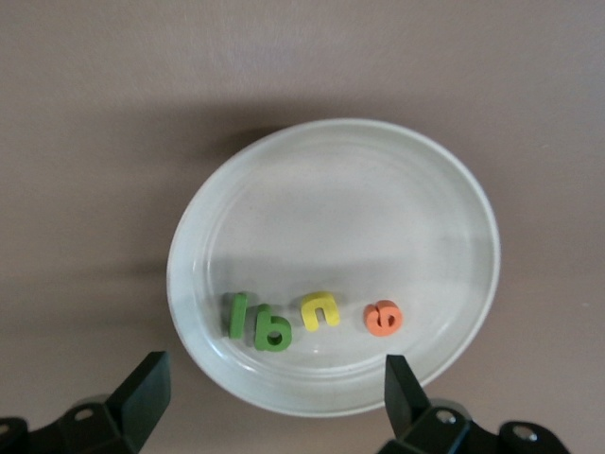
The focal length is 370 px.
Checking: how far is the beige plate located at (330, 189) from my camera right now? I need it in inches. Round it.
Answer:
9
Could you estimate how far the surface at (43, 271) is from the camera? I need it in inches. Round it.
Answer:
9
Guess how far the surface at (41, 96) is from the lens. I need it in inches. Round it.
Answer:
8
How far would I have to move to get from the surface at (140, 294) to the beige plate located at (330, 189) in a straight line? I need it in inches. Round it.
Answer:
6
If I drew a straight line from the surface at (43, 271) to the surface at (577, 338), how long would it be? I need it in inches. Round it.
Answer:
15
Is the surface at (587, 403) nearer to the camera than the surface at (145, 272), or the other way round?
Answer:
surface at (145, 272)
